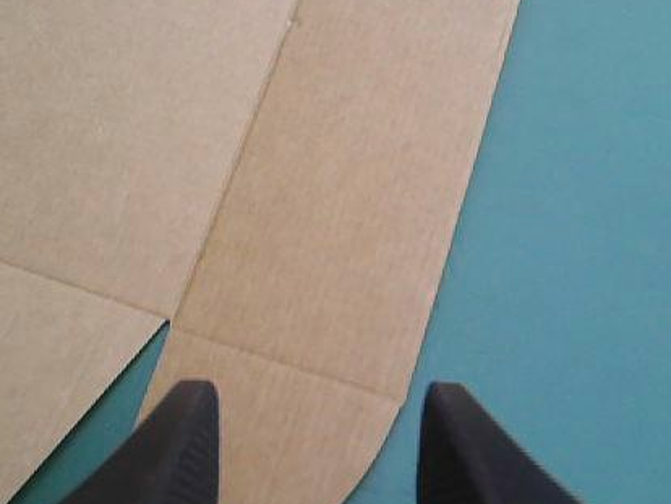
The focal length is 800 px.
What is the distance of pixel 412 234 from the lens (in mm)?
344

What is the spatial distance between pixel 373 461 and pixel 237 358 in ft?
0.217

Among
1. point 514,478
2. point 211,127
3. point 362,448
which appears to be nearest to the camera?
point 514,478

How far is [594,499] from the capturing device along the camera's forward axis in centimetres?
30.5

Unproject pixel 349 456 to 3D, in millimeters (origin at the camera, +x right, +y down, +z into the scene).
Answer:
(5, 77, 306)

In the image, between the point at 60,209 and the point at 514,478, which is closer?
the point at 514,478

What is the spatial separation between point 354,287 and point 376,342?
25mm

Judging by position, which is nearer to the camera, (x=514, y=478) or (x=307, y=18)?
(x=514, y=478)

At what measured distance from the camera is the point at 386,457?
310 millimetres

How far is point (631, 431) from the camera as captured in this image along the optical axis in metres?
0.315

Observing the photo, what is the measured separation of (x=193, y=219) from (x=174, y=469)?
256 millimetres

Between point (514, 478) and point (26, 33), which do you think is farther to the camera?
point (26, 33)

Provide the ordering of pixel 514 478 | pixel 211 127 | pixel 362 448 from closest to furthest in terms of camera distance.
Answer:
pixel 514 478 < pixel 362 448 < pixel 211 127

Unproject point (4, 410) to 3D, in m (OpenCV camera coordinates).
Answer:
(-0.124, 0.059, 0.299)

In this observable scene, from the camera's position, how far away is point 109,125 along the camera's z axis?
354mm

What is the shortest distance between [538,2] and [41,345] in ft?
0.913

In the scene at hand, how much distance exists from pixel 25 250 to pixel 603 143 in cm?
25.4

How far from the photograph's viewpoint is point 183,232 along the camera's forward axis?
33.8 centimetres

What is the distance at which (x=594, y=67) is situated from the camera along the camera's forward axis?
37.9cm

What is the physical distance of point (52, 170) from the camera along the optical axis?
13.40 inches

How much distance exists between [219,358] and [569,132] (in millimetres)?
186

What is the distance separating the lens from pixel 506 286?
33.6 centimetres

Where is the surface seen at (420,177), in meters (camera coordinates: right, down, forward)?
(0.038, -0.033, 0.354)
